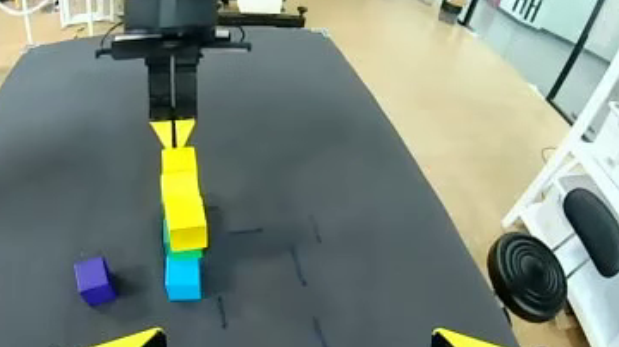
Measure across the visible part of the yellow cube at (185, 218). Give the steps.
True span ≈ 4.4 cm
Opposite edges: (182, 194), (190, 249)
Span in the image = √((190 − 182)² + (249 − 194)²) = 56 px
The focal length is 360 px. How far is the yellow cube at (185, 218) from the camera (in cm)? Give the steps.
Depth = focal length × true span / span in the image = 360 × 4.4 / 56 = 28.3 cm
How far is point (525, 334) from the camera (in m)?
1.174
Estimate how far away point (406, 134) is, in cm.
190.0
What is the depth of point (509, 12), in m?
3.222
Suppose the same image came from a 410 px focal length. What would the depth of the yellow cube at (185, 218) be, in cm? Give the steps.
Depth = focal length × true span / span in the image = 410 × 4.4 / 56 = 32.2 cm
